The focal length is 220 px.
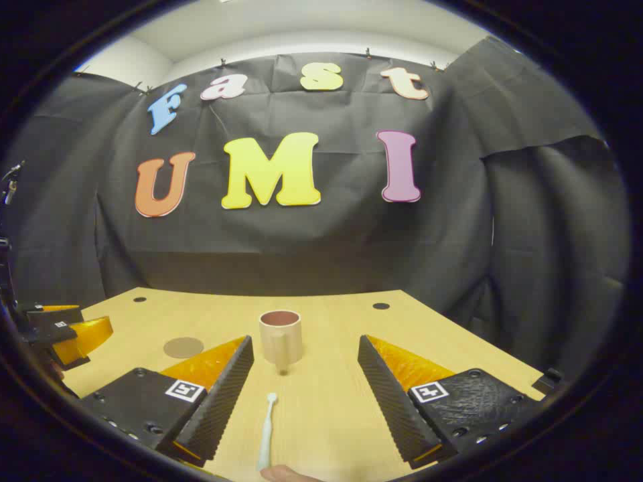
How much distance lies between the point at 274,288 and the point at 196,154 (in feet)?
2.306

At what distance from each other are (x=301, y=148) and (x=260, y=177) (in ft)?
0.639

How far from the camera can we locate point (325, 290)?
0.760m

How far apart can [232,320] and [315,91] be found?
1.059 meters

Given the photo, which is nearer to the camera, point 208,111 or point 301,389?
point 301,389

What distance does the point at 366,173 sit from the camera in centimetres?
70.9

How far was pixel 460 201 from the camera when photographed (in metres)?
0.691

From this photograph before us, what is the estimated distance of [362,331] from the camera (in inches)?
18.47

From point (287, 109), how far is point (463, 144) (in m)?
0.751

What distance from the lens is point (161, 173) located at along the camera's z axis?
0.707 meters

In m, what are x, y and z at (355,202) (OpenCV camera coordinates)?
(0.117, -0.148, 0.714)

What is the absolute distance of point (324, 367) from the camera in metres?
0.329

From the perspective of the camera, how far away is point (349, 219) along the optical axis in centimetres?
71.8

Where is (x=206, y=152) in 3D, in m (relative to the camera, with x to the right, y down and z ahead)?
(-0.463, -0.416, 0.723)

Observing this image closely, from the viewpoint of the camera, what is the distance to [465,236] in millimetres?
695

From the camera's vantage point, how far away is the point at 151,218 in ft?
2.269

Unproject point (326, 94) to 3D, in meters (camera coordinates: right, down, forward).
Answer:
(0.034, -0.728, 0.734)

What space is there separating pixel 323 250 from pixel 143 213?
804 mm

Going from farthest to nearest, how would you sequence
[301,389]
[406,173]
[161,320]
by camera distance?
[406,173]
[161,320]
[301,389]

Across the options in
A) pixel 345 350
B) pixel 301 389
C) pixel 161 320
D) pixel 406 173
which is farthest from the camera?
pixel 406 173

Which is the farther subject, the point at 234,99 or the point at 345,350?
the point at 234,99

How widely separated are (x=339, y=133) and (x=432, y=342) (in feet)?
2.665

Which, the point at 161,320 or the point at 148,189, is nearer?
the point at 161,320
